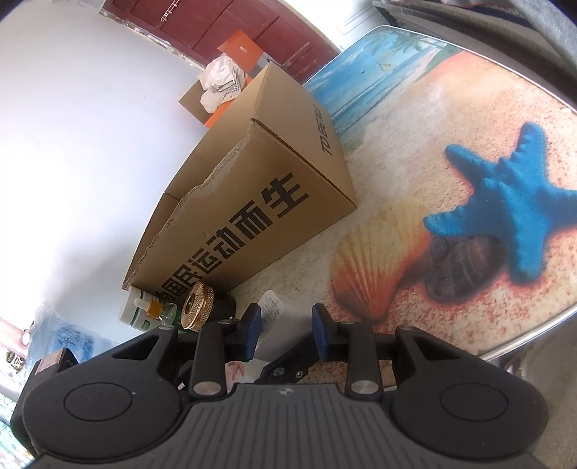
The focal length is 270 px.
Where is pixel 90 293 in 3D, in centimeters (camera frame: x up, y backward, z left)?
(-15.9, -72.8, 67.0)

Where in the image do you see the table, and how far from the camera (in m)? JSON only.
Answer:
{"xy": [450, 108], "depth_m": 0.175}

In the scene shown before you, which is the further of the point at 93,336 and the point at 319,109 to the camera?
the point at 93,336

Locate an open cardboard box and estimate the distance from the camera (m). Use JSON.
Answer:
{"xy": [260, 201], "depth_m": 0.203}

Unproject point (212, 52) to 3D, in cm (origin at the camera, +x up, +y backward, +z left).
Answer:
(144.2, -156.8, 55.7)

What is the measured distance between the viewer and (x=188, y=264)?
0.267 metres

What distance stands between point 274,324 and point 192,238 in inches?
5.51

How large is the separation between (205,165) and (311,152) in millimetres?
271

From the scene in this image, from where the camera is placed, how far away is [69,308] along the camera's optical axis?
0.651 meters

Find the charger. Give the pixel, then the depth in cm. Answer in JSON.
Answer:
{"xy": [272, 310], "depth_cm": 13.7}

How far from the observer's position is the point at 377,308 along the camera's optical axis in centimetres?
15.7

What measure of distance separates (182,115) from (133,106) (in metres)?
0.315

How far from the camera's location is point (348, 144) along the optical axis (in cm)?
26.8

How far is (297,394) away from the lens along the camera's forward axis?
2.18 inches

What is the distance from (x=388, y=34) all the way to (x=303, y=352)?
0.495 meters

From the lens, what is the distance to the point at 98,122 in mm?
945

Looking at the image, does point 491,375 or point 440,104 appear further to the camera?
point 440,104

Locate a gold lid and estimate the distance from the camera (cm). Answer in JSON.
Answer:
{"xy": [196, 306], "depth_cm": 26.0}

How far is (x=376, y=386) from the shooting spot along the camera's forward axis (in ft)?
0.188

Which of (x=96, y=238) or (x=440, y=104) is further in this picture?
(x=96, y=238)

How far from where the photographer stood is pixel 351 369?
6.5 cm
